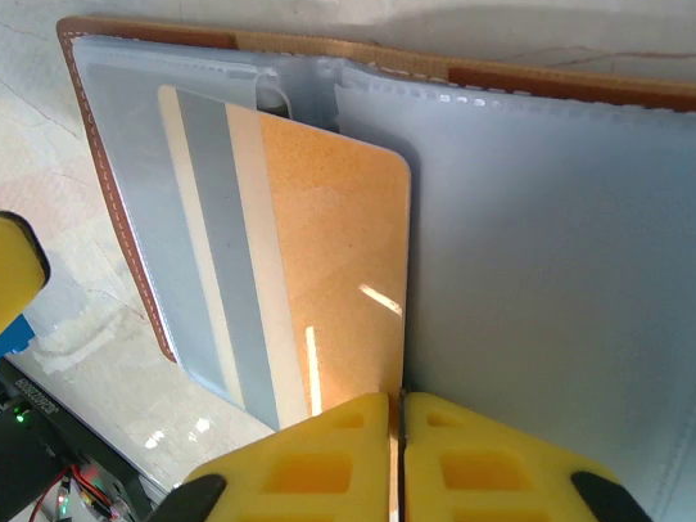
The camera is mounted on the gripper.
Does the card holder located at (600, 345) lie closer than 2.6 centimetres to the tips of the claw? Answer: no
